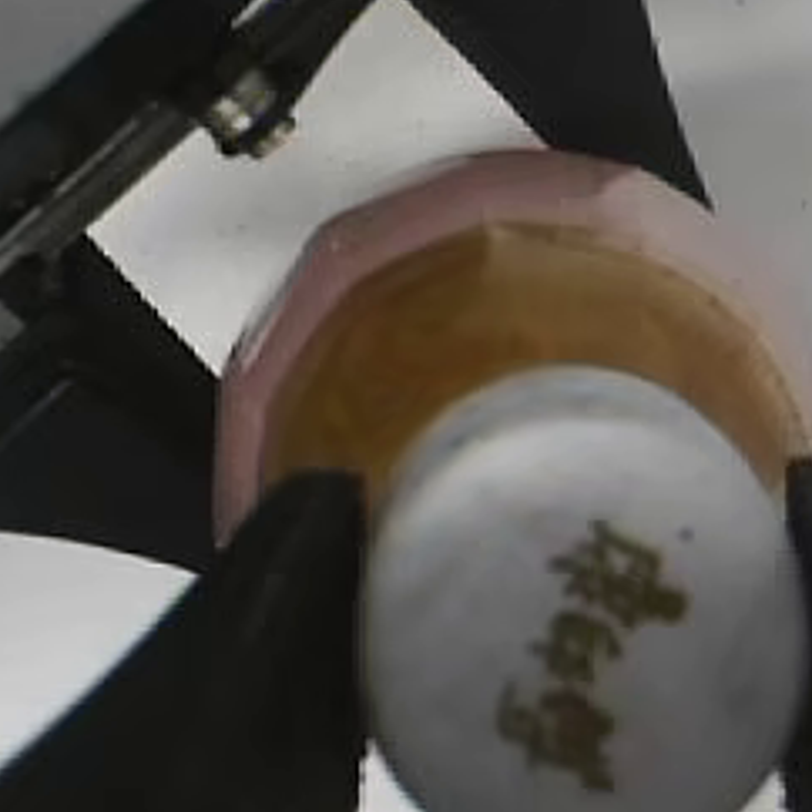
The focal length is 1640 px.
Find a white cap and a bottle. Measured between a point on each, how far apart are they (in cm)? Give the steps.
White cap: pixel (582, 588), depth: about 10.5 cm
Bottle: pixel (568, 390), depth: about 11.3 cm
Offset across the image: about 1.2 cm
Depth offset = 11.3 - 10.5 = 0.8 cm
Straight-line distance = sqrt(offset across the image^2 + depth offset^2) = sqrt(1.2^2 + 0.8^2) = 1.4 cm
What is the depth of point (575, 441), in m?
0.107
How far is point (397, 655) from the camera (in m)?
0.106
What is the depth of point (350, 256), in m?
0.159
